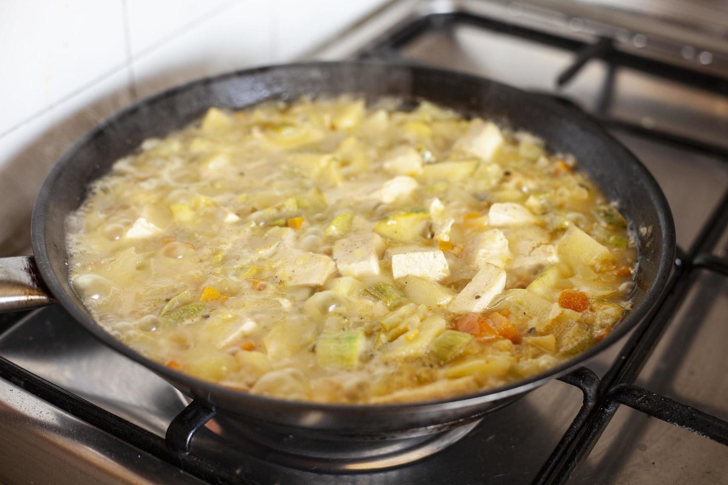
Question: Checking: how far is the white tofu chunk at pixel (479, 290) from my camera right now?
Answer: 0.471 meters

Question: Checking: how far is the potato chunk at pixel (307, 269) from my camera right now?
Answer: 0.480 meters

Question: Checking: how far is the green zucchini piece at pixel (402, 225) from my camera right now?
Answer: 0.512 meters

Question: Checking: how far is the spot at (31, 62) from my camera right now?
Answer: 0.506 meters

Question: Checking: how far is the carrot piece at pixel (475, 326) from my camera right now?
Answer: 0.458 meters

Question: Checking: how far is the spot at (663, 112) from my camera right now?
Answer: 0.688 meters

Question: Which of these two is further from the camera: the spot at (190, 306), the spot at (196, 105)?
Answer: the spot at (196, 105)

